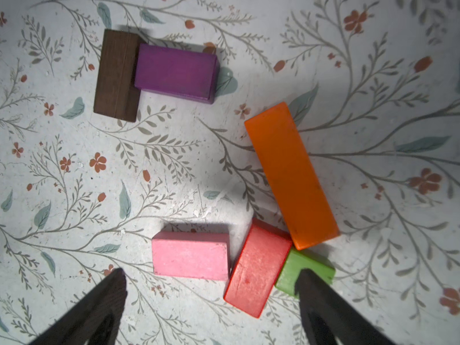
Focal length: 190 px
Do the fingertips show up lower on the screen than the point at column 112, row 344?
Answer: No.
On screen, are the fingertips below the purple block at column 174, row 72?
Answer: Yes.
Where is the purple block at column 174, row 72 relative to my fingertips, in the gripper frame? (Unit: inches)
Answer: You'd move 1.2 inches left, 3.3 inches up and 3.5 inches forward.
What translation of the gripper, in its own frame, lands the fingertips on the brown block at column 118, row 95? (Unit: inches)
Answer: In the end effector's own frame, reaching the brown block at column 118, row 95 takes a move of 2.9 inches left, 2.7 inches up and 3.7 inches forward.
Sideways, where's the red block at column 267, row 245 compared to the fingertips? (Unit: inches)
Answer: Approximately 1.4 inches right.
